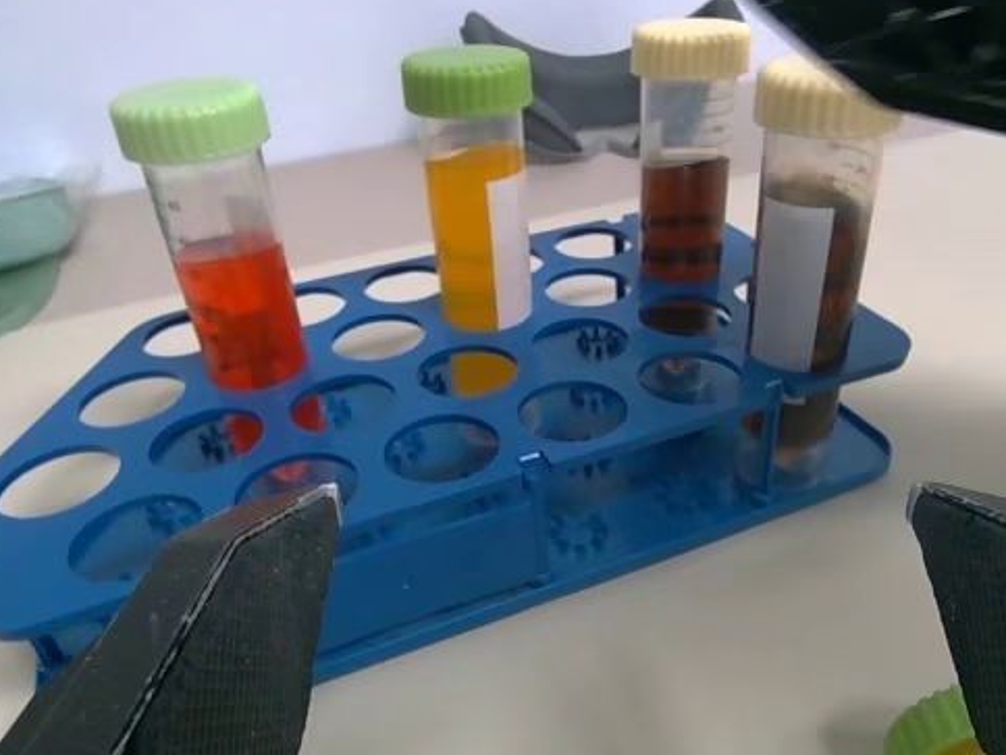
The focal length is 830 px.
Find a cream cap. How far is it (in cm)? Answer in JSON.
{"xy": [672, 48], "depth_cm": 22.9}
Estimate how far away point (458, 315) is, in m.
0.248
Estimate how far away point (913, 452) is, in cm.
25.7
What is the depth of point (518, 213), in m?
0.232
